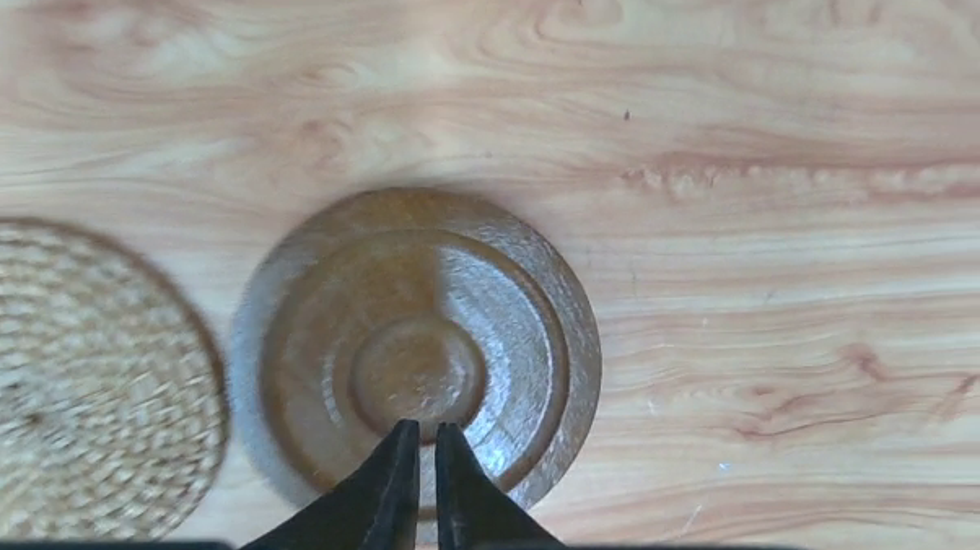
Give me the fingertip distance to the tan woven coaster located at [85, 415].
10.8 cm.
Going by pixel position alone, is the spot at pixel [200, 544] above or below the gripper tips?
Below.
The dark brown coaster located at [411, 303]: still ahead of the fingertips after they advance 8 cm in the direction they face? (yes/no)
No.
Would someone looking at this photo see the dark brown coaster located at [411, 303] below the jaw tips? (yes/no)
No.
